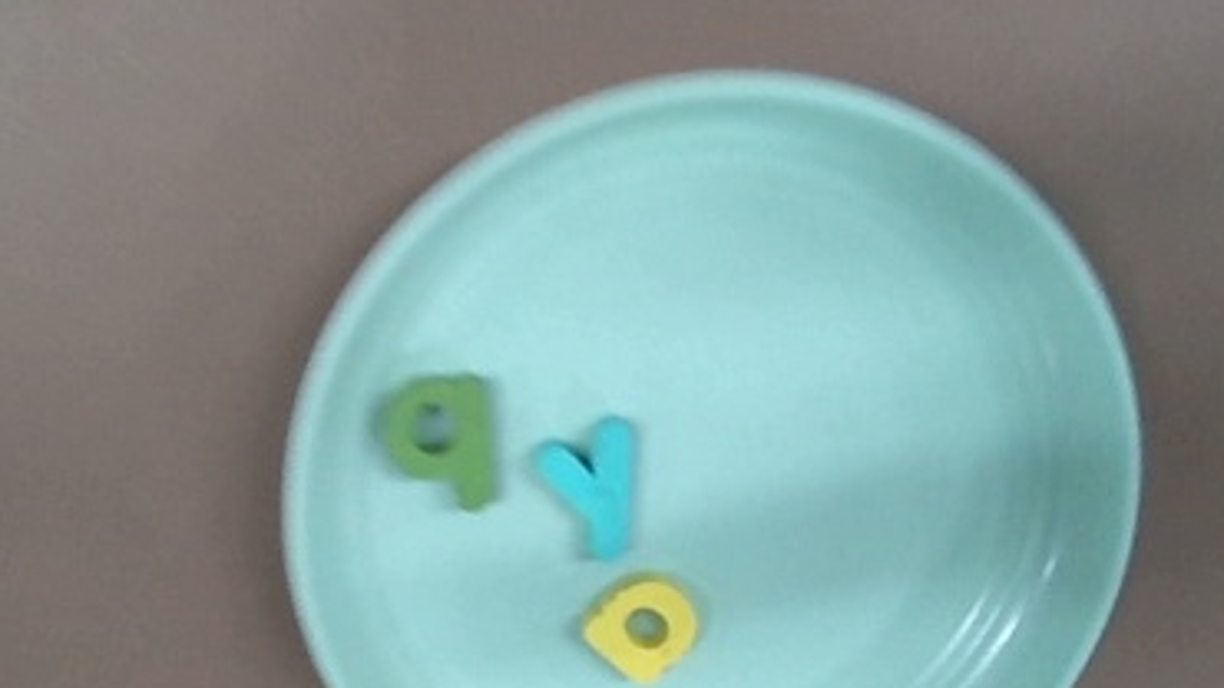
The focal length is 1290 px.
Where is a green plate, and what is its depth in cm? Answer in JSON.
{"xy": [908, 365], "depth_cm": 30.9}
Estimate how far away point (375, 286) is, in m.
0.271
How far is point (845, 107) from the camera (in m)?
0.268
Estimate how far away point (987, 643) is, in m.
0.328
